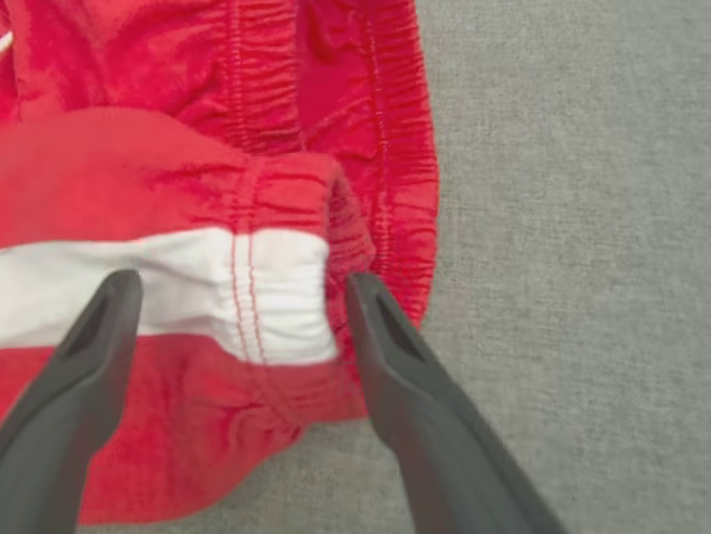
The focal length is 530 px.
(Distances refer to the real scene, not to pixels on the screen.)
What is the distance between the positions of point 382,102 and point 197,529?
0.443 feet

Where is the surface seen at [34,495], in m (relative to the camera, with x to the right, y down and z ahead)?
(-0.038, 0.027, 0.058)

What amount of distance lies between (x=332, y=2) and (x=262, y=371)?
0.409 feet

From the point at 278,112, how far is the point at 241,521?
10.6 cm

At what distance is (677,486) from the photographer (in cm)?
13.7

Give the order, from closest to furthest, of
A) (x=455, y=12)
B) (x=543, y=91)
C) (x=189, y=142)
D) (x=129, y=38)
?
(x=189, y=142), (x=129, y=38), (x=543, y=91), (x=455, y=12)

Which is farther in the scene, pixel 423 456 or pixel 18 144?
pixel 18 144

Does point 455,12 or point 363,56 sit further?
point 455,12

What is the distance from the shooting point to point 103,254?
10.6 centimetres

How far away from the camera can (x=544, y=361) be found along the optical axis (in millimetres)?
151

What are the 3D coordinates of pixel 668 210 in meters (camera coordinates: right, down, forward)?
(0.091, -0.017, 0.172)

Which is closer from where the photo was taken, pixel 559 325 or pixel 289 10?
pixel 289 10

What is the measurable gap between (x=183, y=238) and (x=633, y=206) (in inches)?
5.42

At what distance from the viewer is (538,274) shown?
0.16 m

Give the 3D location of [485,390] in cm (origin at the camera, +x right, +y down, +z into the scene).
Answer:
(3.3, 3.2, 14.8)

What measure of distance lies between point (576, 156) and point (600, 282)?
4.5 cm

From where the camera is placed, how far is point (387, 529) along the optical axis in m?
0.13

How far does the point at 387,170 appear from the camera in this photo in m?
0.17

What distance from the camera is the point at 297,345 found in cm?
9.4

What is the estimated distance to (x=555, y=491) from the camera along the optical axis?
0.14 meters

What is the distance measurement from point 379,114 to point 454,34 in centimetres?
7.0

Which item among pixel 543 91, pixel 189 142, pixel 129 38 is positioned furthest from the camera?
pixel 543 91

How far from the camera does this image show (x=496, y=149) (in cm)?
18.5
